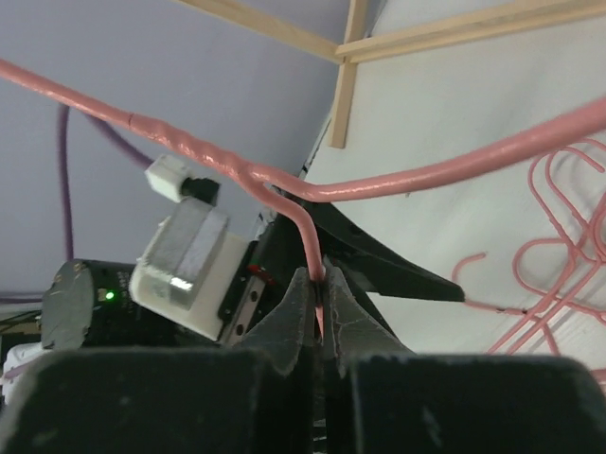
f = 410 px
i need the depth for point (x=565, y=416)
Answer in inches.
1.2 inches
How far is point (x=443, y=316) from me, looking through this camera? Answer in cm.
48.2 centimetres
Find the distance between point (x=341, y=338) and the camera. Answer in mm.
82 millimetres
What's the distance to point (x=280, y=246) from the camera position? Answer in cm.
23.9 centimetres
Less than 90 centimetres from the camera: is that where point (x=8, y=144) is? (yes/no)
Yes
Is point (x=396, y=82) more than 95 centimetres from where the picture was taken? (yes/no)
No
